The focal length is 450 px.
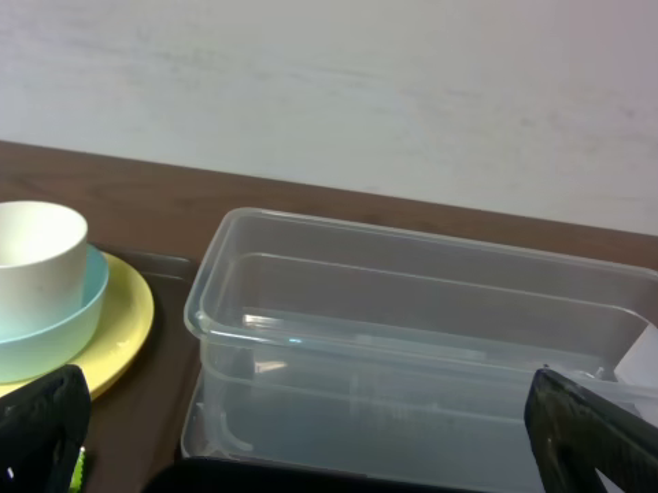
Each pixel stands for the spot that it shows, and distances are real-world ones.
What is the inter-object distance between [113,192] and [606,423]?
52.6cm

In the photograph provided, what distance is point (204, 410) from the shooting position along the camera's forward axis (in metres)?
0.235

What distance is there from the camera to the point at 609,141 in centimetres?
59.7

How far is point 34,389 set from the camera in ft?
0.251

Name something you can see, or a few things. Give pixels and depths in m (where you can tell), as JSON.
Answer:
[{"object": "clear tub", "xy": [443, 247]}, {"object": "plate", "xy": [128, 308], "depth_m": 0.318}]

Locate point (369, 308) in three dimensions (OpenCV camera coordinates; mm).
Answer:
(31, 49, 351)

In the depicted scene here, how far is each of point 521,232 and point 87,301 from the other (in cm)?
51.8

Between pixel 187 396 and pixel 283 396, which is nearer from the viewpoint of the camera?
pixel 283 396

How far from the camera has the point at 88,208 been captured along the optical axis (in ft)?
1.512

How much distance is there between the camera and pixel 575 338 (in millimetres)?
361

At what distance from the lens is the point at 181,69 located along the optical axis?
20.98 inches

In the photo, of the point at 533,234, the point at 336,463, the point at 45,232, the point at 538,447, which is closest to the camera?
the point at 538,447

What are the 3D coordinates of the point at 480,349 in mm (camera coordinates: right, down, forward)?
(121, 83, 366)

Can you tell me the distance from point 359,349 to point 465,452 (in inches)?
4.00

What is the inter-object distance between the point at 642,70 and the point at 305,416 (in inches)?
23.16

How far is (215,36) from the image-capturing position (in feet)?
1.694

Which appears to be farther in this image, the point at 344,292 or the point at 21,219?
the point at 344,292

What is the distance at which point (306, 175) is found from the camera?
608 millimetres
